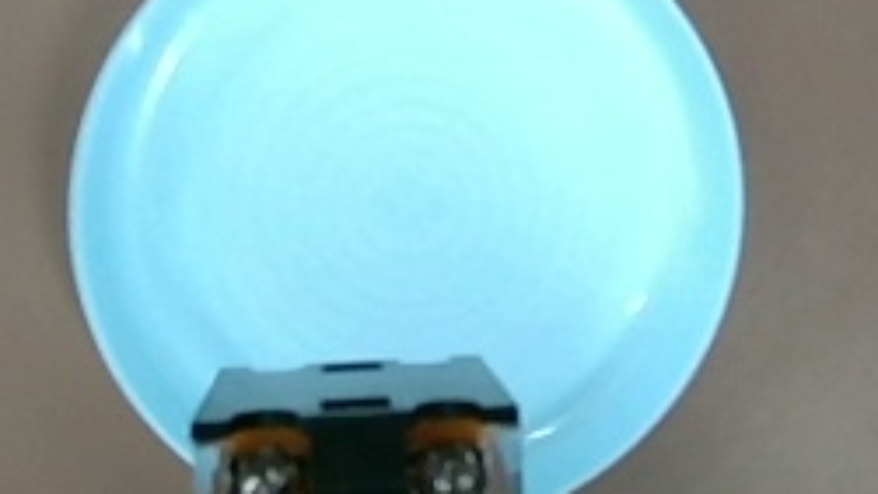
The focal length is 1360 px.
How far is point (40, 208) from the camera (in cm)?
38.1
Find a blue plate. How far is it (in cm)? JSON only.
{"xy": [411, 124], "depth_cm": 38.5}
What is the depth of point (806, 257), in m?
0.41
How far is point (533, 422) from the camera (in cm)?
39.9
